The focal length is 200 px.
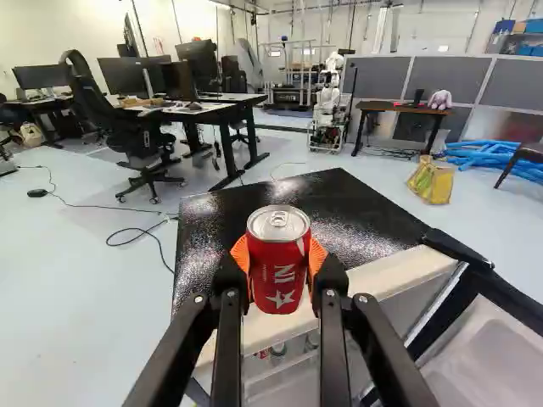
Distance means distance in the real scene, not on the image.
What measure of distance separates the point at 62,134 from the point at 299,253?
19.364 ft

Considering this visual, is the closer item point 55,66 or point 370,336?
point 370,336

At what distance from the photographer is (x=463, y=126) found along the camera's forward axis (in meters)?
2.659

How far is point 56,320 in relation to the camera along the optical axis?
102.6 centimetres

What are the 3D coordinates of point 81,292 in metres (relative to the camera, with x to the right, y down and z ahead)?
(-1.160, 0.470, 1.161)

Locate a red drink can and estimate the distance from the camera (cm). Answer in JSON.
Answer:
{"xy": [279, 275], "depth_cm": 17.5}

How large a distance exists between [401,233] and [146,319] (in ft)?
4.080

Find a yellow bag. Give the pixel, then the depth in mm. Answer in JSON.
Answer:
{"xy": [432, 180], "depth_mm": 1836}

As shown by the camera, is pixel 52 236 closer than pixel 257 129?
Yes

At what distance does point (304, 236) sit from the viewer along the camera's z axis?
0.528 feet

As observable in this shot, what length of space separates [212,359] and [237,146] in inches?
130.27

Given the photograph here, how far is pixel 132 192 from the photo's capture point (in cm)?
211.3

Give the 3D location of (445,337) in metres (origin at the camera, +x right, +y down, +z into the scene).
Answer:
(0.294, 0.221, 0.350)

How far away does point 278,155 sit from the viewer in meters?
2.932

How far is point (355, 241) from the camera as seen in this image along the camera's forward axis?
1.210 ft

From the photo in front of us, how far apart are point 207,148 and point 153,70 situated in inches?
48.89

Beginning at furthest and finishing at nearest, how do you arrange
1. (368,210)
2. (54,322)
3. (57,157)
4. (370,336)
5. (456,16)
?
(456,16)
(57,157)
(54,322)
(368,210)
(370,336)

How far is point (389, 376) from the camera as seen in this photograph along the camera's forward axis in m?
0.088

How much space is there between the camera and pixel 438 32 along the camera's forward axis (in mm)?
5430
